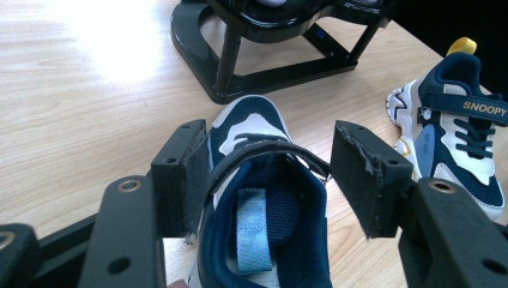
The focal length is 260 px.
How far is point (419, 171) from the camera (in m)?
0.29
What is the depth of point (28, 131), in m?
0.22
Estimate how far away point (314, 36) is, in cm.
44.4
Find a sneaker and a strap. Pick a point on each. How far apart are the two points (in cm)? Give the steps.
Sneaker: at (447, 117), depth ~ 28.9 cm
Strap: at (484, 107), depth ~ 26.8 cm
Offset in the image plane ~ 2.4 cm
Depth offset = 28.9 - 26.8 = 2.1 cm
Straight-line distance = sqrt(offset in the image plane**2 + depth offset**2) = sqrt(2.4**2 + 2.1**2) = 3.2 cm
